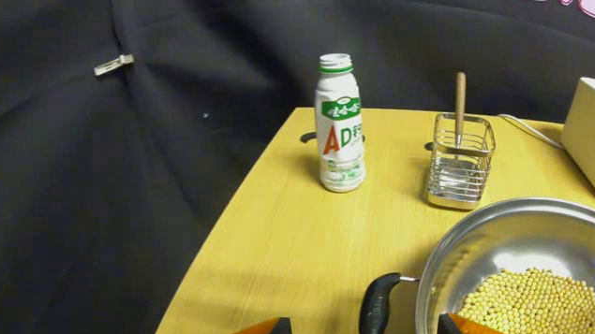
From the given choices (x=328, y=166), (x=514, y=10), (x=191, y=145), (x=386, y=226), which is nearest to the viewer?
(x=386, y=226)

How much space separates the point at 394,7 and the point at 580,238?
0.596 metres

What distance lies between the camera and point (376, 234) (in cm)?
33.2

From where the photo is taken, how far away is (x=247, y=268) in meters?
0.311

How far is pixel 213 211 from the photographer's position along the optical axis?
2.779 feet

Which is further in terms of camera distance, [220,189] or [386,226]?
[220,189]

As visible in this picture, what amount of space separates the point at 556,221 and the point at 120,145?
2.647 feet

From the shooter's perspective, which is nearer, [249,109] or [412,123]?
[412,123]

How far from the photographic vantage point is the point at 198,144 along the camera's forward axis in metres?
0.780

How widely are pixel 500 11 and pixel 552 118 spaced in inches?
14.31

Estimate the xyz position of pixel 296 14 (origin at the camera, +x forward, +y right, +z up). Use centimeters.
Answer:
(58.0, -2.0, 37.8)

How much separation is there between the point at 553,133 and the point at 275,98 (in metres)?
0.654

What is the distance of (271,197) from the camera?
414mm

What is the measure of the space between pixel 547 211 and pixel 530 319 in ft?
0.419

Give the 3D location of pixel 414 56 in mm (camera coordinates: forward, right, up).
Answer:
(601, 252, 292)

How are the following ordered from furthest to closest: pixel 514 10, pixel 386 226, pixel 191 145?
pixel 191 145 → pixel 514 10 → pixel 386 226

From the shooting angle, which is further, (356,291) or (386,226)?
(386,226)

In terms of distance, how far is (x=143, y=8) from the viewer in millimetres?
592

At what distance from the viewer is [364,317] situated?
17.4 cm

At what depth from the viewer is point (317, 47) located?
0.625 metres

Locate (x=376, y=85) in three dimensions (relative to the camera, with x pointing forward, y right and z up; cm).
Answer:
(66.3, 17.7, 22.0)

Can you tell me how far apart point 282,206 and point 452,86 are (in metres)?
0.524

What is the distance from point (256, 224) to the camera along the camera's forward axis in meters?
0.371
